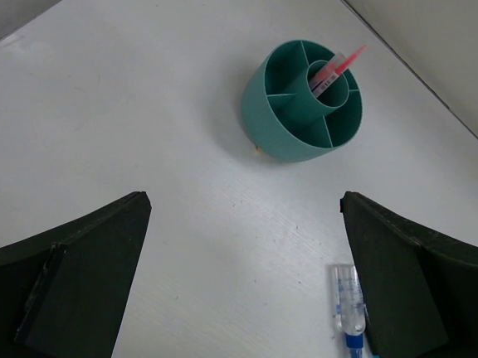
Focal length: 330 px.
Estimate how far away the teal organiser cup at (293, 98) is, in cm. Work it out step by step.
True size ≈ 14.7 cm
Opposite edges: (261, 65), (340, 145)
Apparent size = √((340 - 261)² + (145 - 65)²) = 112 px
Depth = focal length · true size / apparent size = 330 · 14.7 / 112 = 43.3 cm
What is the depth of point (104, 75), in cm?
39.3
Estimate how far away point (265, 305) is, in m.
0.407
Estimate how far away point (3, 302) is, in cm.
6.6
